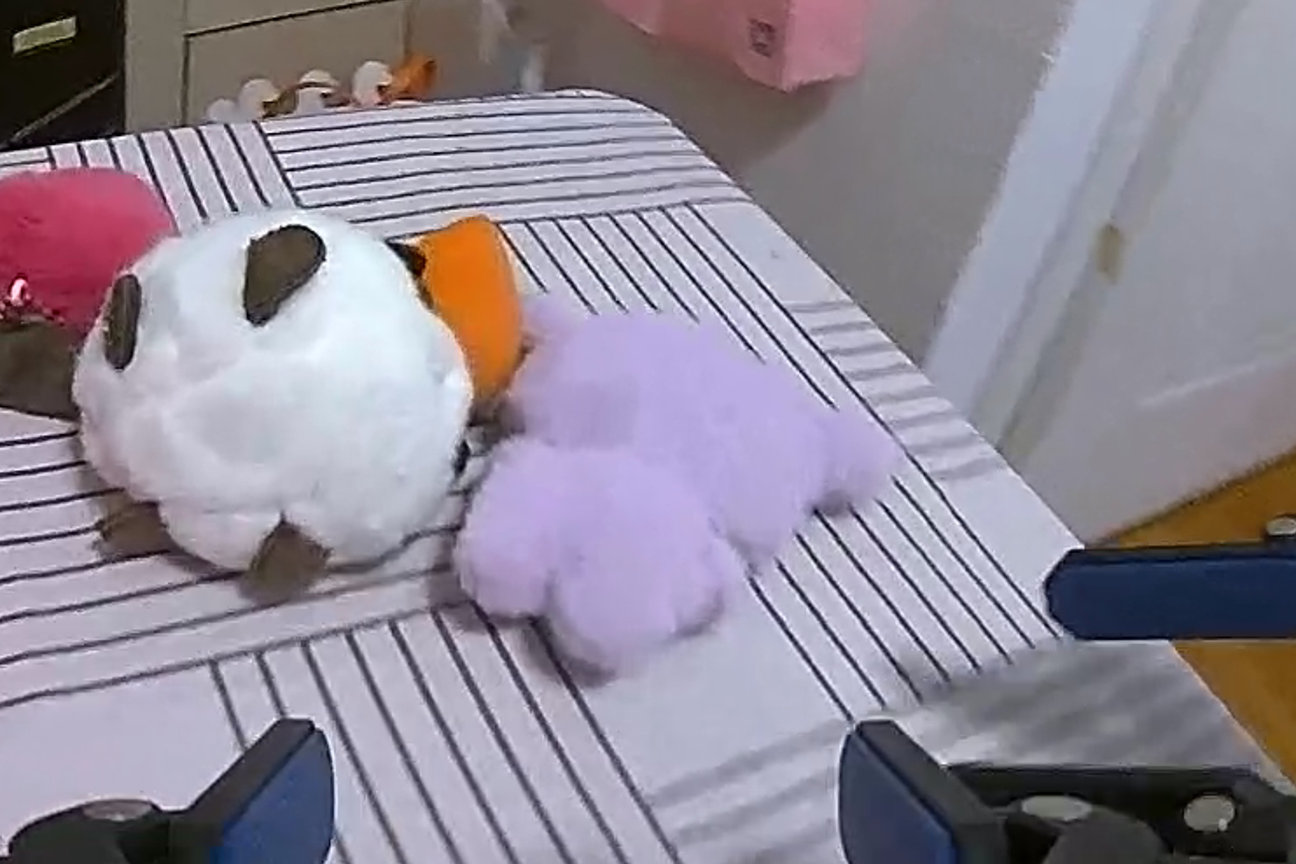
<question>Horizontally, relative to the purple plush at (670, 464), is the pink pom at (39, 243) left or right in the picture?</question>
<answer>left</answer>
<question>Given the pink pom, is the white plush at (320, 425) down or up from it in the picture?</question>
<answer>down</answer>
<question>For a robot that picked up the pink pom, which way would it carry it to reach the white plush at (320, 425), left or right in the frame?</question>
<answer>right</answer>
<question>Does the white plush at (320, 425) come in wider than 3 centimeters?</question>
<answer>yes</answer>
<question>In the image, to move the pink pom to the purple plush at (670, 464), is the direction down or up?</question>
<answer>down</answer>
